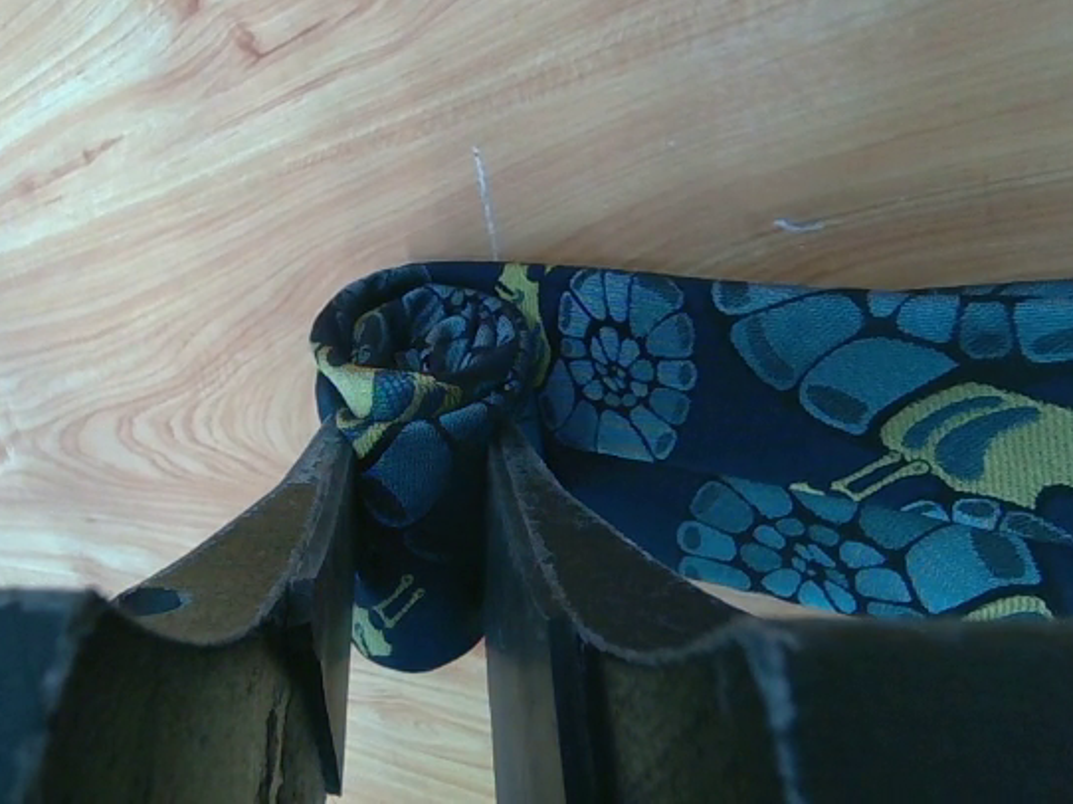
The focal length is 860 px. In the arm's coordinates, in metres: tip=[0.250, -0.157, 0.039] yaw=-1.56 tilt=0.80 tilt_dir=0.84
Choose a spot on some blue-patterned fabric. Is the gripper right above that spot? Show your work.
Blue-patterned fabric: at (945, 452)
Spot straight below the gripper: (512, 382)
Offset right in the image ≈ 0.075 m
Offset up in the image ≈ 0.016 m, ignoring height (the point only appears below the landing spot because of the viewpoint)
Image right, in the arm's axes = (cos(yaw), sin(yaw)) = (cos(-1.56), sin(-1.56)) = (0.011, -1.000)
Image up, in the arm's axes = (-sin(yaw), cos(yaw)) = (1.000, 0.011)
Move = offset right × image right + offset up × image up = 0.075 × (0.011, -1.000) + 0.016 × (1.000, 0.011) = (0.017, -0.075) m
Goal = tip + move = (0.250, -0.157) + (0.017, -0.075) = (0.267, -0.232) m
Distance to move = √(0.017² + (-0.075)²) = 0.077 m
Lined up (within 0.02 m)? 0.077 ≥ 0.02, so no
